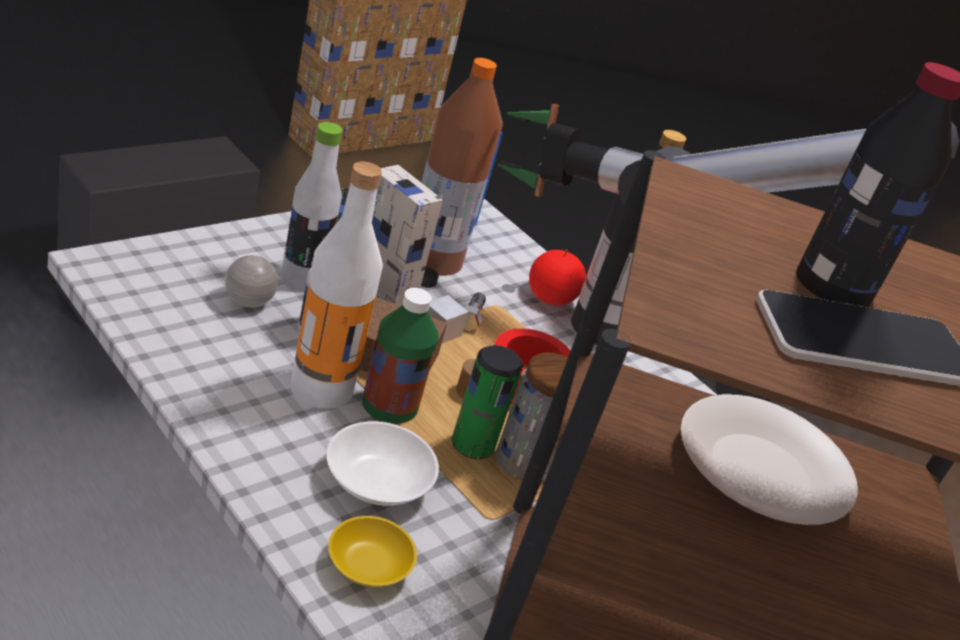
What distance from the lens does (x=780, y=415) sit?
3.370 feet

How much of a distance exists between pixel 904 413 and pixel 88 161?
2.068 m

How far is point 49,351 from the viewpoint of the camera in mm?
2391

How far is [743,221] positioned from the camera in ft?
2.886

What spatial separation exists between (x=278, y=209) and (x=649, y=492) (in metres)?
2.352

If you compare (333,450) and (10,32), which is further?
(10,32)

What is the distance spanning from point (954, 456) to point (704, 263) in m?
0.223

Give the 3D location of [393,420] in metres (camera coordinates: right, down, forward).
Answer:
(-0.102, 0.118, 1.253)

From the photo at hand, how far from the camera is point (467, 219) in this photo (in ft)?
4.908

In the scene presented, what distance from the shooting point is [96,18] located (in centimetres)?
383.9

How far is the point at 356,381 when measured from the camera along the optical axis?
4.280ft

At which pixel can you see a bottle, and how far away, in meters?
(340, 300), 1.161 meters

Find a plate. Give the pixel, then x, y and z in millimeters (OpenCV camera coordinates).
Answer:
(769, 459), at (269, 130, 991)

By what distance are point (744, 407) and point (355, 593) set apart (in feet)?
1.375

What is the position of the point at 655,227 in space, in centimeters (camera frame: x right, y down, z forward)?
(13.7, -7.2, 83.3)

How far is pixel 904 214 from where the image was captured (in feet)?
2.483

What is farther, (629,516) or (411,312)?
(411,312)

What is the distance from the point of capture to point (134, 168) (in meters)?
2.396

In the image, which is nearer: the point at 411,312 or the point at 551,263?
the point at 411,312
